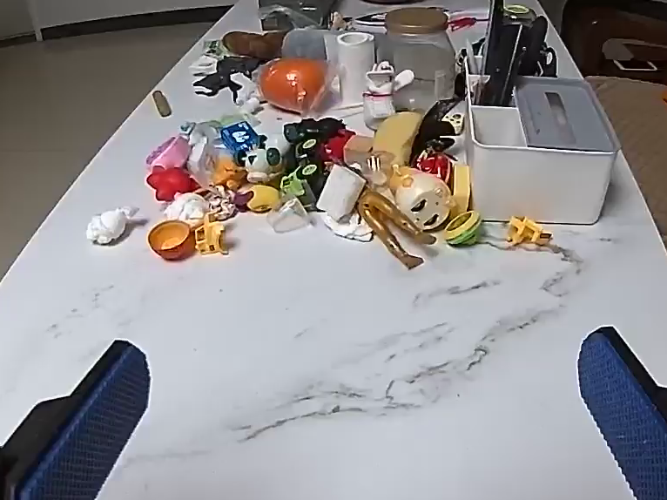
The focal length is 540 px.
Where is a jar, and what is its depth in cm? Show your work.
Position in the image: (414, 43)
Endpoints: (392, 64), (453, 50)
Size in pixels = √((453 - 392)² + (64 - 50)²) = 63 px
Real size ≈ 9.4 cm
Depth = focal length · real size / size in pixels = 540 · 9.4 / 63 = 80.6 cm
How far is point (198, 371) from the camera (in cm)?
46.1
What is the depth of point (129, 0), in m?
3.37
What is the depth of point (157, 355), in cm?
47.4
